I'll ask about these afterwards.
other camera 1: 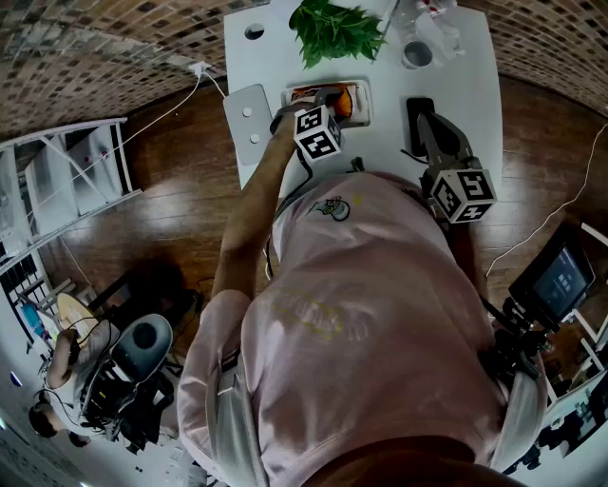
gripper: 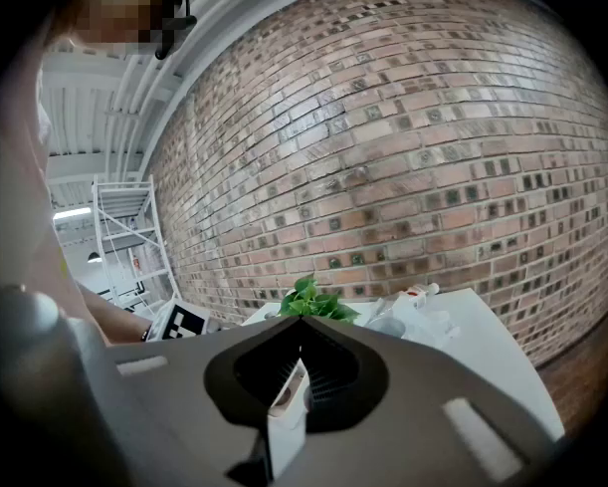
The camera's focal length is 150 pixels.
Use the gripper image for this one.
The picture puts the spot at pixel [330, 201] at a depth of 0.458 meters.
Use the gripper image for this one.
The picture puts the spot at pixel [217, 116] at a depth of 0.583 meters.
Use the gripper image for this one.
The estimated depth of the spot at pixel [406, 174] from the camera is 0.347 meters.
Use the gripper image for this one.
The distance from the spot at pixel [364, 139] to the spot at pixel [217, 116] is 0.753 meters.
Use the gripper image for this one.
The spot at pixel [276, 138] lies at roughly 0.485 meters from the camera.
